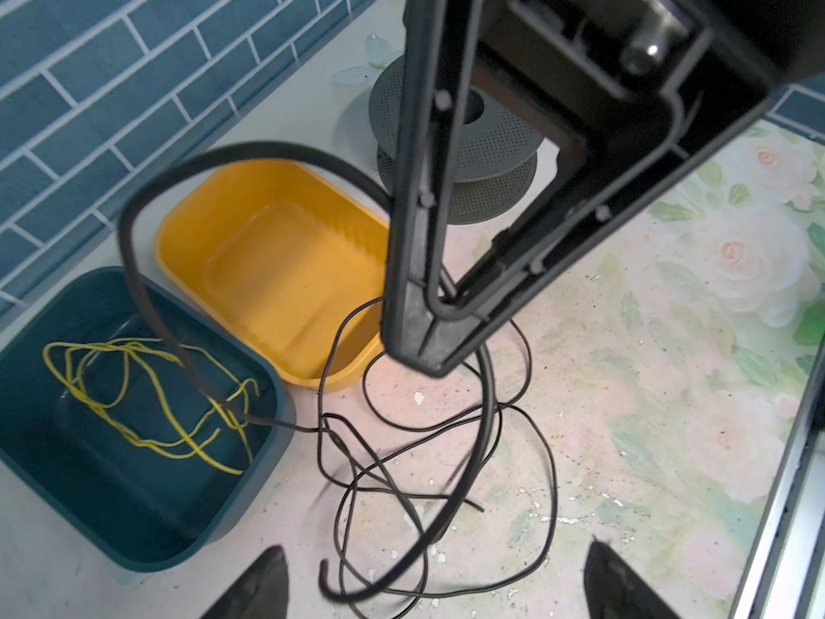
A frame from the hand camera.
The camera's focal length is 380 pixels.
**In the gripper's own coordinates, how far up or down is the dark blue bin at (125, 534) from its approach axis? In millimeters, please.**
Down 173 mm.

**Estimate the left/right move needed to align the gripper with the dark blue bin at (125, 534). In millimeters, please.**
Left 237 mm.

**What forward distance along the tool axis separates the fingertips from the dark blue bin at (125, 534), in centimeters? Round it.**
15 cm.

